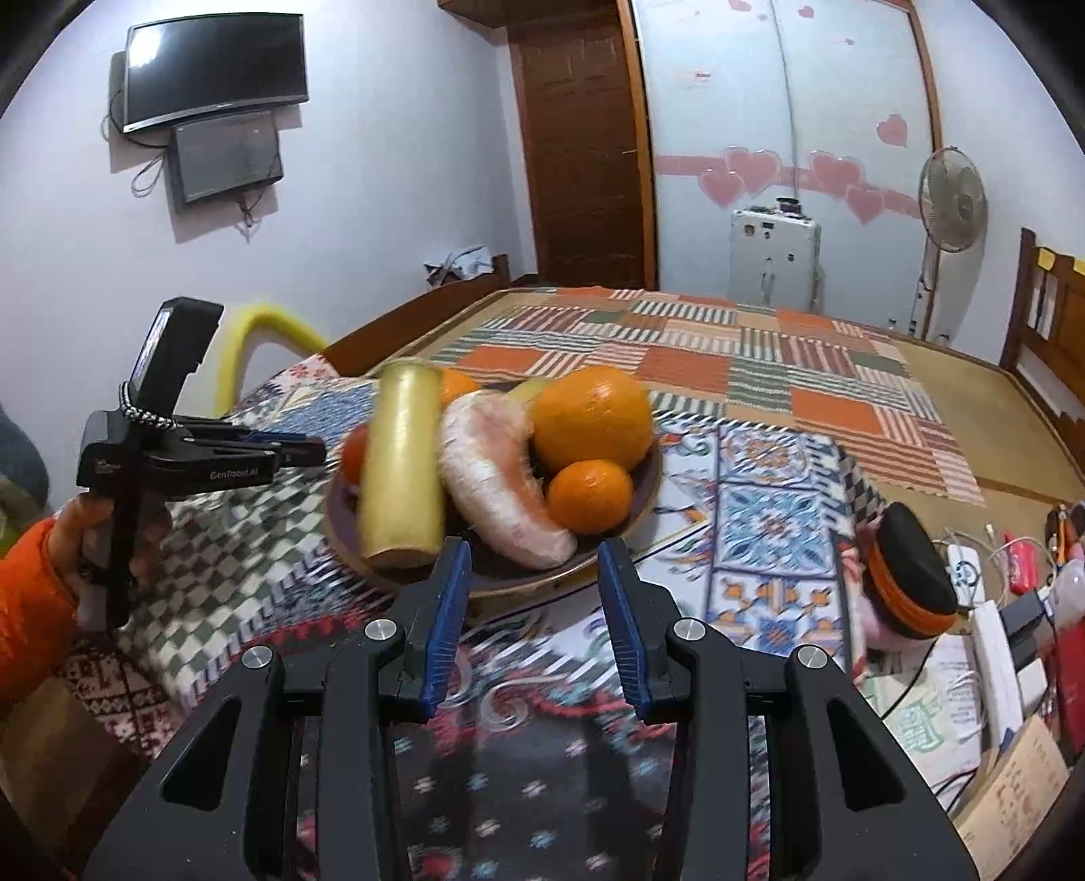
If the yellow-green cylindrical fruit seen at (401, 512) were picked up and set down at the small orange seen at (589, 497), it would have traveled across the image to the right.
In camera directions, the yellow-green cylindrical fruit seen at (401, 512) must be moved to the brown fruit plate seen at (499, 576) by 1.5 inches right, 1.1 inches down and 0.4 inches forward.
